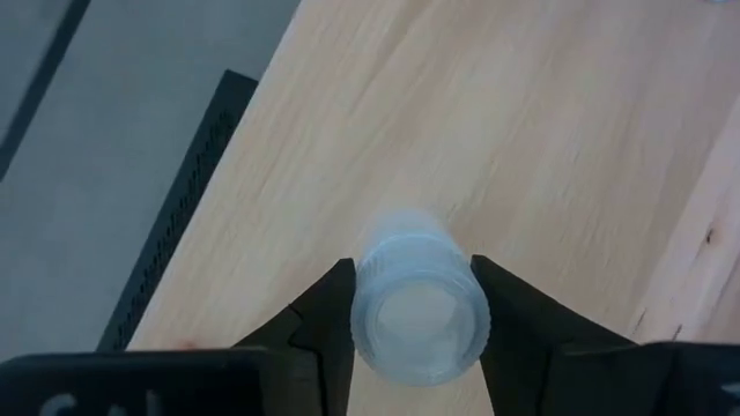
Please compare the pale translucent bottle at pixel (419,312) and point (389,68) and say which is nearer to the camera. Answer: the pale translucent bottle at pixel (419,312)
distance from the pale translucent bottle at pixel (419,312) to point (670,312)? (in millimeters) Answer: 297 mm
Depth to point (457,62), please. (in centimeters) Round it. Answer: 17 cm
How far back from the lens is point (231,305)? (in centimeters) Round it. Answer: 17 cm
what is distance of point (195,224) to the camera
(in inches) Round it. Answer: 7 in
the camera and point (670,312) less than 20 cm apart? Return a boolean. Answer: false
